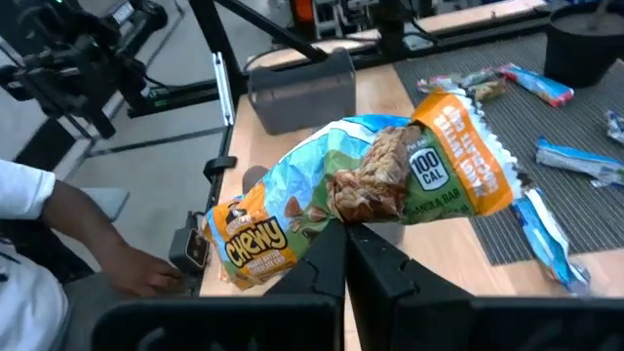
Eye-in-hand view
The granola bar located at (x=366, y=190) sits 4.0 inches from the camera.
The spot at pixel (x=88, y=107) sits 25.9 inches from the camera.
The spot at pixel (x=324, y=237) sits 3.5 inches from the camera.
The spot at pixel (x=304, y=283) sits 2.5 inches from the camera.
The spot at pixel (x=175, y=122) sits 104.7 inches from the camera.
The spot at pixel (x=609, y=160) sits 15.7 inches from the camera.
